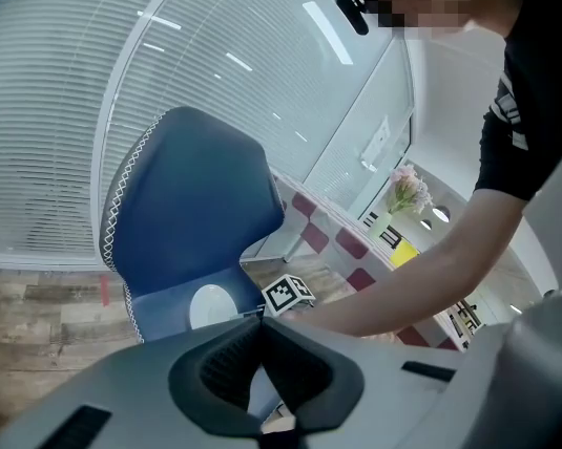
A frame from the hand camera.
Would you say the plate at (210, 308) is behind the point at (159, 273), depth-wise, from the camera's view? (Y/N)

Y

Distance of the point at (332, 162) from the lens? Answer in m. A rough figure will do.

About 1.20 m.

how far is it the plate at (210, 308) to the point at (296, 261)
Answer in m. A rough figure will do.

Around 1.53 m, point to point.

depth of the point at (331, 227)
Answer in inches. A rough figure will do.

I'd say 17 in.

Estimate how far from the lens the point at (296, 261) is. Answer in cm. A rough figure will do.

I'd estimate 181 cm.

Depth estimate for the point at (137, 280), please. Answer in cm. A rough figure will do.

Estimated at 23 cm.

